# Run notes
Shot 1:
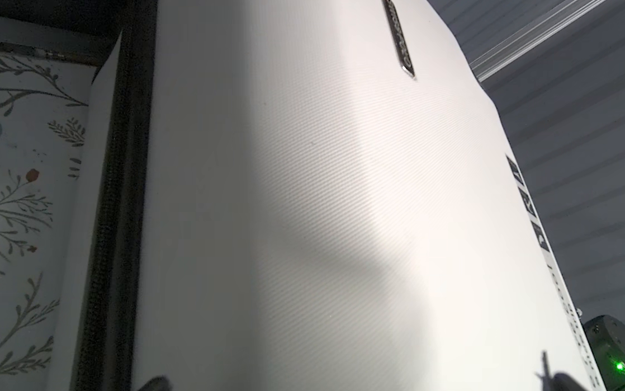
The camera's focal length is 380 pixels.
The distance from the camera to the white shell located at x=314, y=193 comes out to 122mm.
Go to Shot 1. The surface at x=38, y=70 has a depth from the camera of 293mm.
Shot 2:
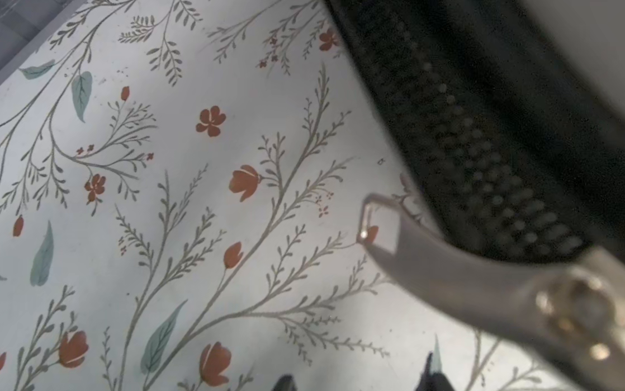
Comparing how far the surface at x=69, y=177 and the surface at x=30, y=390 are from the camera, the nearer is the surface at x=30, y=390.
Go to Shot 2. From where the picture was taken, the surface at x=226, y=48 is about 213mm away.
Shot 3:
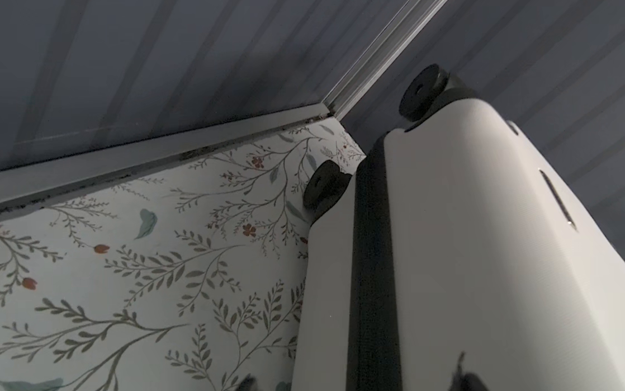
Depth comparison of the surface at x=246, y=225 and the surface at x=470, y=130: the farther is the surface at x=246, y=225.
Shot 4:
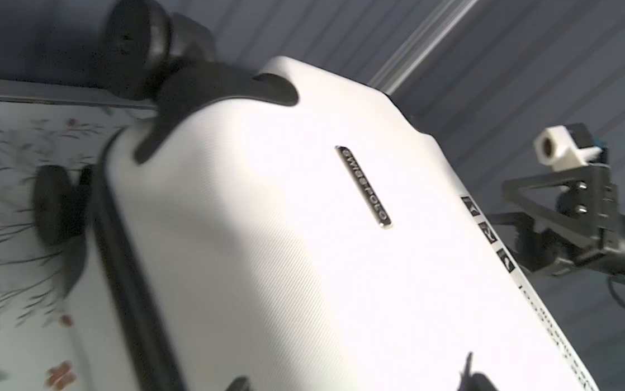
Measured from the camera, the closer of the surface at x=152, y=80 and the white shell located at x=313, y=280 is the white shell located at x=313, y=280.
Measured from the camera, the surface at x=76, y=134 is 398mm away.
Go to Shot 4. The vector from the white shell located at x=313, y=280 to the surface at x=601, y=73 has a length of 666mm.
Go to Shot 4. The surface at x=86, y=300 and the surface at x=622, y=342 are 776mm apart.
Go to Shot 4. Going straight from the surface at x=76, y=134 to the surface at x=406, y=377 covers 378mm.
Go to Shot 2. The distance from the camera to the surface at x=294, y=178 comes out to 176mm.
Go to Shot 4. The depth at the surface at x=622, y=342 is 596mm.
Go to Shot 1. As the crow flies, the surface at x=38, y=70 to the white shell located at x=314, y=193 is 273mm.
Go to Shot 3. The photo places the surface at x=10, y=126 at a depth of 269mm.
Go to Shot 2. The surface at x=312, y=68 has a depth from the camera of 190mm.
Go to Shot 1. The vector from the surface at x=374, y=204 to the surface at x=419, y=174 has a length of 33mm.
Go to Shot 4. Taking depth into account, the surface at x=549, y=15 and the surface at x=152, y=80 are 676mm apart.
